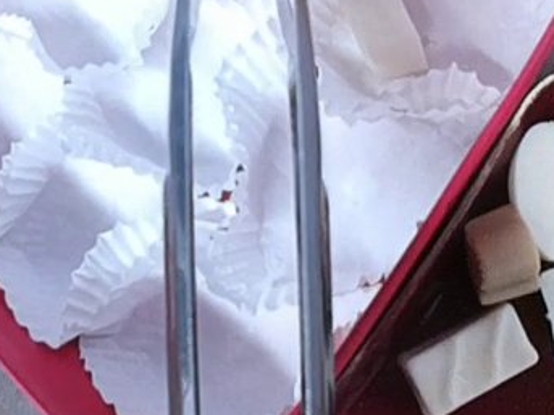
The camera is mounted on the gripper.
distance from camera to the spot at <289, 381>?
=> The depth of the spot at <289, 381> is 15.8 centimeters.
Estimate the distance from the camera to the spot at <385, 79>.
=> The spot at <385, 79> is at a depth of 15.0 centimeters.
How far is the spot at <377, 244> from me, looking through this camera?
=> The camera depth at the spot at <377, 244> is 14.8 centimeters.
